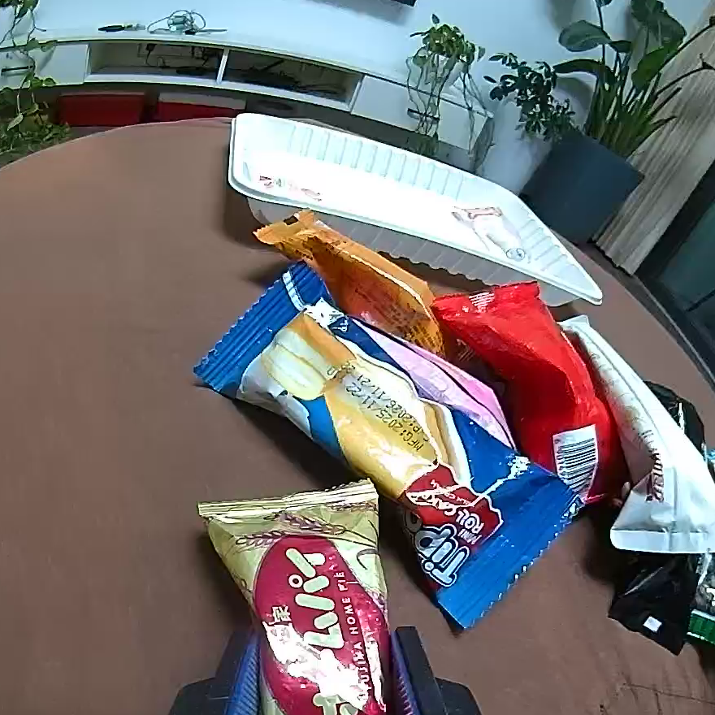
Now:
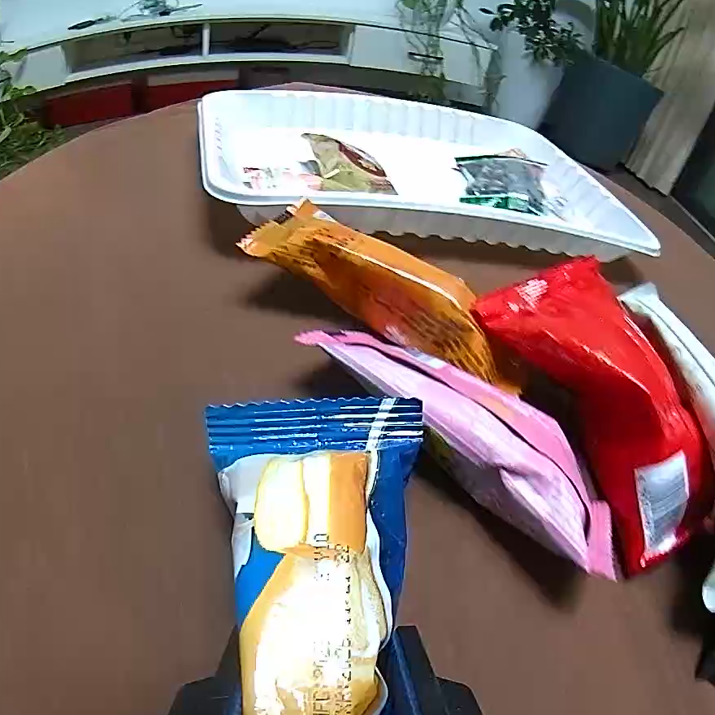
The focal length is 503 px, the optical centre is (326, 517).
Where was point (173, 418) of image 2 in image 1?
[187, 344]
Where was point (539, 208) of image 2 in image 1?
[504, 253]
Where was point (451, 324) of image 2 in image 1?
[413, 314]
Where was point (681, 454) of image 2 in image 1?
[592, 427]
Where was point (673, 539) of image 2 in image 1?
[585, 497]
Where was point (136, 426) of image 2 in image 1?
[156, 345]
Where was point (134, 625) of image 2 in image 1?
[137, 482]
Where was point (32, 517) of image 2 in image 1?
[59, 395]
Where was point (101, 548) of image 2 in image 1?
[117, 423]
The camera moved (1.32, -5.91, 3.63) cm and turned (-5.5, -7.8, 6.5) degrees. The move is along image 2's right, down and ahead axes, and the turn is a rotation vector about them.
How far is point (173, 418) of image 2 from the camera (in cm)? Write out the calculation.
In image 1: (187, 344)
Lens distortion: too large to triangulate
Estimated depth ~ 18.6 cm
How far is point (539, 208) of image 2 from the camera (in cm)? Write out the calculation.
In image 1: (504, 253)
Lens distortion: too large to triangulate
Estimated depth ~ 29.9 cm
